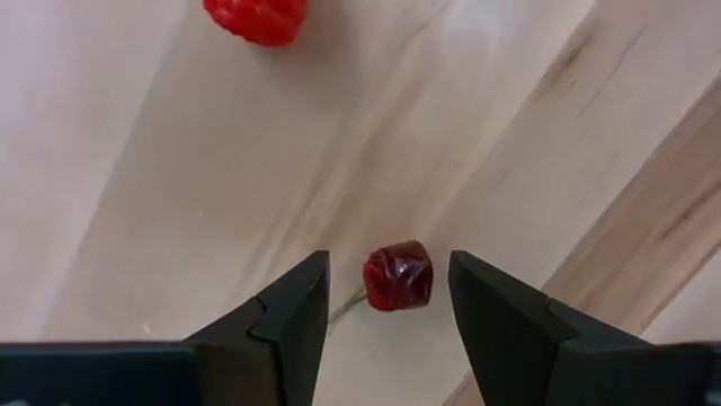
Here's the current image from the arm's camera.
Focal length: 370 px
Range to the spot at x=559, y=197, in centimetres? 11.1
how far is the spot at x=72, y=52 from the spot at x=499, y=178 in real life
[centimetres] 12.0
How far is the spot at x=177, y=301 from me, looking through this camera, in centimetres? 11.4
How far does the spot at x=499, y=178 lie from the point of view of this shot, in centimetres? 10.9
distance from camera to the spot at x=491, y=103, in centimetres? 10.2
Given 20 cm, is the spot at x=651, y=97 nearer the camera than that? Yes
